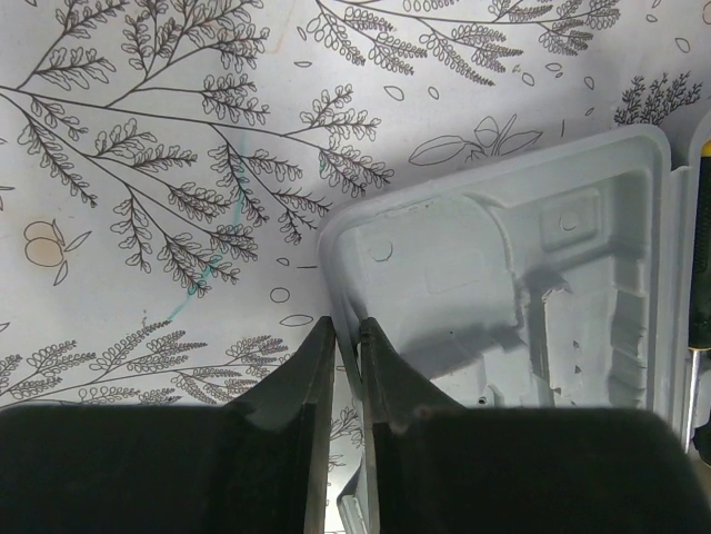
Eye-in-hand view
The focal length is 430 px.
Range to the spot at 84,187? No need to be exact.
The depth is 0.12 m.
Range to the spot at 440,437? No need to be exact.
The depth is 0.04 m.
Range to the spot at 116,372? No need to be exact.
The depth is 0.14 m.
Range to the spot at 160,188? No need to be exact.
The depth is 0.12 m.
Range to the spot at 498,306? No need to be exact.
The depth is 0.16 m.
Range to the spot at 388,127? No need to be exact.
The depth is 0.14 m.
